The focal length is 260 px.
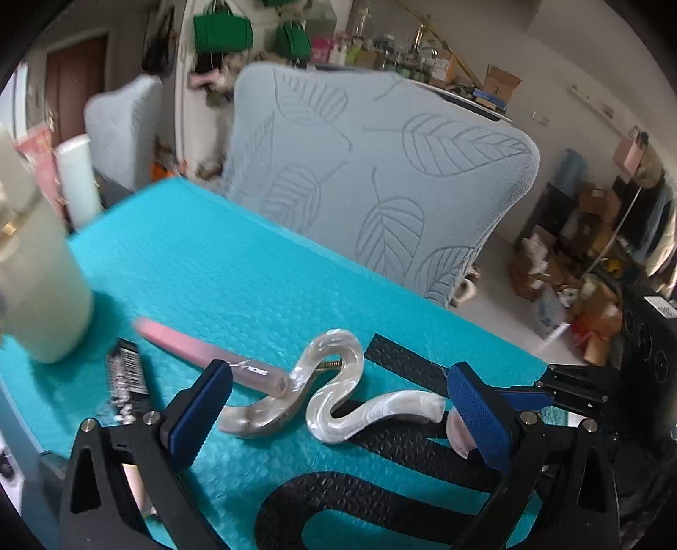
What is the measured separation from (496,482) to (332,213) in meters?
0.334

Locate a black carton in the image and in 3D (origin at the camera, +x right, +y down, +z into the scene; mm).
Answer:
(125, 376), at (-134, 57, 116)

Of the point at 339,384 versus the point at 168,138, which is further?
the point at 168,138

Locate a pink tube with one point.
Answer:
[207, 355]

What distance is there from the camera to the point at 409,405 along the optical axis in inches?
5.21

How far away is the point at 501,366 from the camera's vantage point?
191mm

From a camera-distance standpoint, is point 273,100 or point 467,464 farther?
point 273,100

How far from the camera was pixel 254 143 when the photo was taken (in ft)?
1.090

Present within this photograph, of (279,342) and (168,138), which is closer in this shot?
(279,342)

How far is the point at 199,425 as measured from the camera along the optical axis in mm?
73

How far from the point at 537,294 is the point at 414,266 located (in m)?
1.885

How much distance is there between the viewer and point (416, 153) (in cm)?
26.6

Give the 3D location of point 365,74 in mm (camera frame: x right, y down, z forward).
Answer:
(42, -313, 287)

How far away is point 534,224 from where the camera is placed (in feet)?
6.031

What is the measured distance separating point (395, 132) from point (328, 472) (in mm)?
344

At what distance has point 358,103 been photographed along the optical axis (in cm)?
28.7

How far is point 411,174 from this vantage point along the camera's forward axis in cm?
27.3

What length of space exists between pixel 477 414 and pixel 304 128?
0.363m

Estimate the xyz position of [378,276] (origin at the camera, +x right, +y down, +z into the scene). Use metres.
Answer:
(0.039, -0.009, 0.243)
